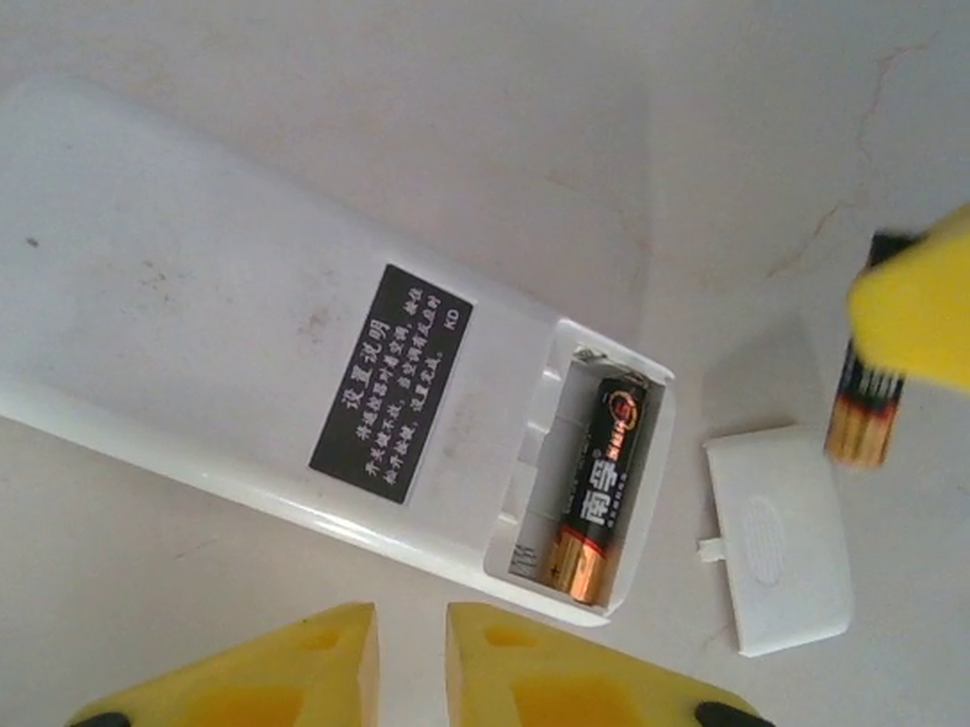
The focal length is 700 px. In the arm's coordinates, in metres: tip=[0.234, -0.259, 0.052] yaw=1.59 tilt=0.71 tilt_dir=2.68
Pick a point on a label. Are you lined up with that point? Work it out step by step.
Label: pixel (389, 394)
Spot straight below the gripper: (336, 600)
Offset right in the image: about 0.004 m
Offset up in the image: about 0.036 m
Image right, in the arm's axes = (cos(yaw), sin(yaw)) = (cos(1.59), sin(1.59)) = (-0.019, 1.000)
Image up, in the arm's axes = (-sin(yaw), cos(yaw)) = (-1.000, -0.019)
Move = offset right * image right + offset up * image up = 0.004 * (-0.019, 1.000) + 0.036 * (-1.000, -0.019) = (-0.036, 0.003) m
Goal = tip + move = (0.234, -0.259) + (-0.036, 0.003) = (0.198, -0.256) m
Length of the move = sqrt((-0.036)^2 + 0.003^2) = 0.036 m
Lined up (within 0.02 m)? 0.036 >= 0.02, so no
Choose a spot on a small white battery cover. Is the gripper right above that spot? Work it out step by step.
Small white battery cover: pixel (781, 546)
Spot straight below the gripper: (336, 600)
Offset right in the image: about 0.101 m
Offset up in the image: about 0.007 m
Image right, in the arm's axes = (cos(yaw), sin(yaw)) = (cos(1.59), sin(1.59)) = (-0.019, 1.000)
Image up, in the arm's axes = (-sin(yaw), cos(yaw)) = (-1.000, -0.019)
Move = offset right * image right + offset up * image up = 0.101 * (-0.019, 1.000) + 0.007 * (-1.000, -0.019) = (-0.009, 0.101) m
Goal = tip + move = (0.234, -0.259) + (-0.009, 0.101) = (0.225, -0.158) m
Length of the move = sqrt((-0.009)^2 + 0.101^2) = 0.101 m
Lined up (within 0.02 m)? 0.101 >= 0.02, so no
